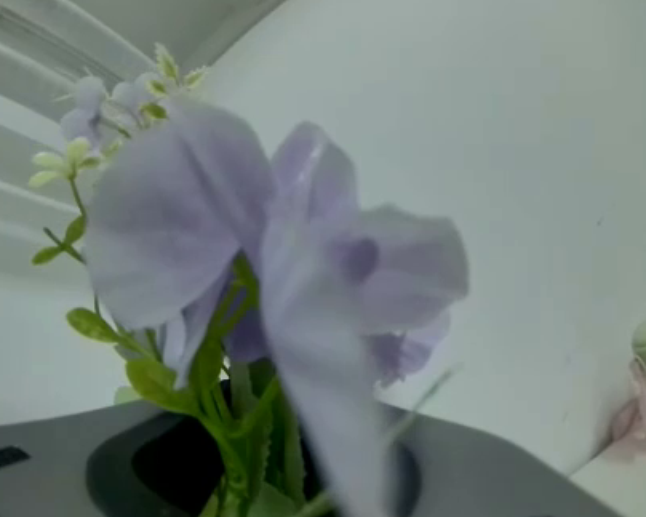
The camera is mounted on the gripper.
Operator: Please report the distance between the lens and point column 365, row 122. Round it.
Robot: 53 cm.
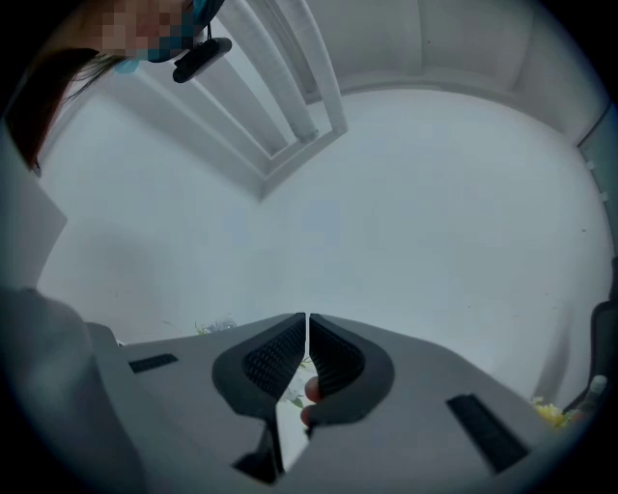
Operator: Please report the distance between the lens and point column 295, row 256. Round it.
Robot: 65 cm.
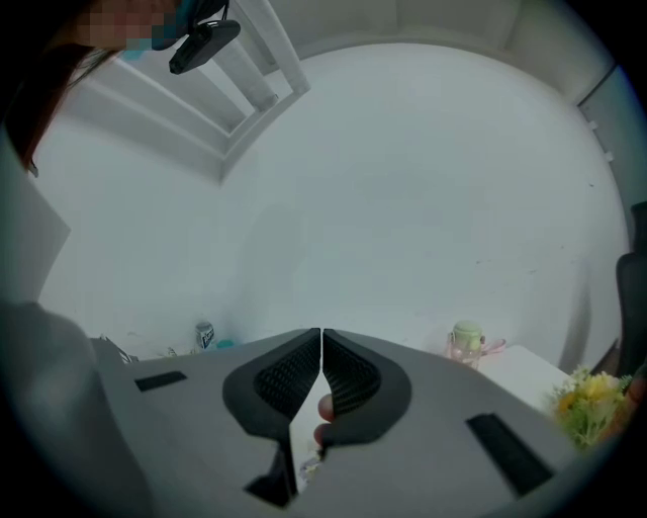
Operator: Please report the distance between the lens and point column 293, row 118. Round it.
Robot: 56 cm.
